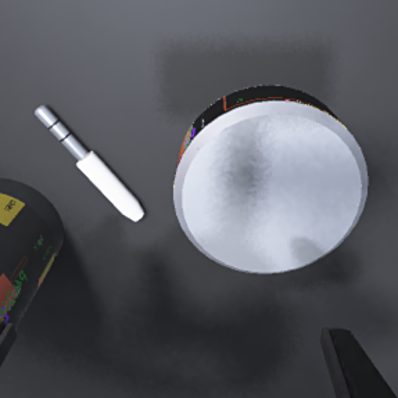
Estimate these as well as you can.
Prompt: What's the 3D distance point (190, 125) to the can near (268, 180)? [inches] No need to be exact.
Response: Somewhere around 2 in.

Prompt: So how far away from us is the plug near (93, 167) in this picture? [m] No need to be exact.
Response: Roughly 0.20 m.

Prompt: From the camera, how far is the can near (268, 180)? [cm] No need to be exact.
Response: It's 17 cm away.

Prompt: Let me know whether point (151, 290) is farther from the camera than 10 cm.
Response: Yes.

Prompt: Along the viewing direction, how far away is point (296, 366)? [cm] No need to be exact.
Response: About 28 cm from the camera.

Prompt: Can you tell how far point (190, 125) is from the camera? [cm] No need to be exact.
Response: Approximately 20 cm.

